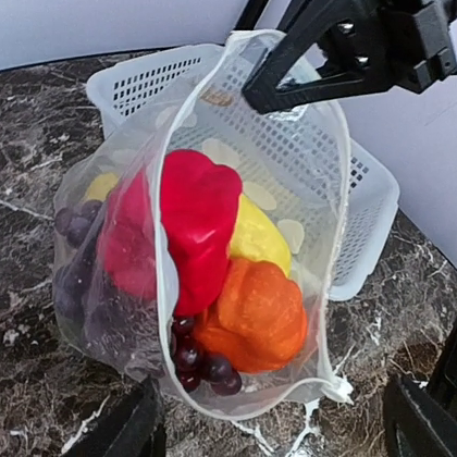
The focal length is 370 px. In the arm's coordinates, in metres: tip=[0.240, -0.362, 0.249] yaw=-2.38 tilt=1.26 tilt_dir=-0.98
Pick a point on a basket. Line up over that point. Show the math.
Basket: at (118, 89)
Spot straight below the gripper: (140, 455)
Offset right in the image ~ -0.118 m
Offset up in the image ~ 0.337 m
Image right, in the arm's axes = (cos(yaw), sin(yaw)) = (cos(-2.38), sin(-2.38)) = (-0.724, -0.690)
Image up, in the arm's axes = (-sin(yaw), cos(yaw)) = (0.690, -0.724)
Move = offset right * image right + offset up * image up = -0.118 * (-0.724, -0.690) + 0.337 * (0.690, -0.724) = (0.318, -0.163) m
New position = tip + move = (0.240, -0.362) + (0.318, -0.163) = (0.558, -0.525) m
Length of the move = sqrt(0.318**2 + (-0.163)**2) = 0.357 m
Lined up before the move (within 0.02 m)? 0.357 >= 0.02, so no
